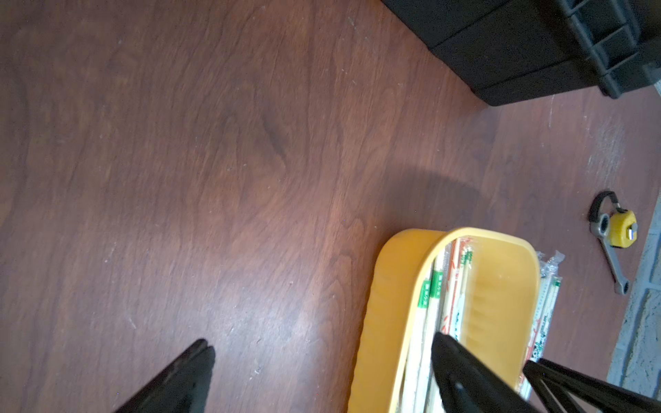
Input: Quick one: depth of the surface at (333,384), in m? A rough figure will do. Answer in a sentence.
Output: In this image, the depth of the surface at (333,384) is roughly 0.22 m.
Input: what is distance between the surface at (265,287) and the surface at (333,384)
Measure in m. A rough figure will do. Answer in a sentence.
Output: Taking depth into account, the surface at (265,287) and the surface at (333,384) are 0.12 m apart.
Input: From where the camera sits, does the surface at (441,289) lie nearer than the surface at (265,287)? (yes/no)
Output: No.
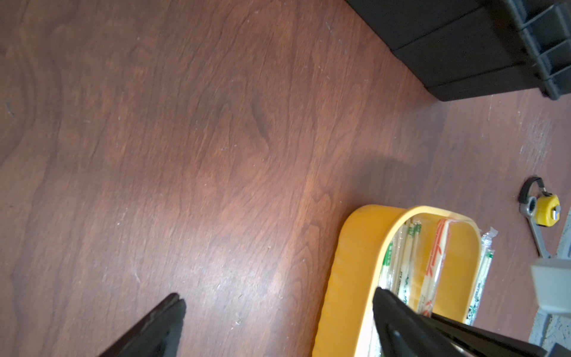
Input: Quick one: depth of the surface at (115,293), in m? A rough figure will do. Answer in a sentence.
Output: In this image, the depth of the surface at (115,293) is roughly 0.15 m.
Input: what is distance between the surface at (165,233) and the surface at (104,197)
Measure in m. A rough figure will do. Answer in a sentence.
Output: Taking depth into account, the surface at (165,233) and the surface at (104,197) are 0.05 m apart.
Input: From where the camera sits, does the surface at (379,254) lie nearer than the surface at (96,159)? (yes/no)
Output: No.
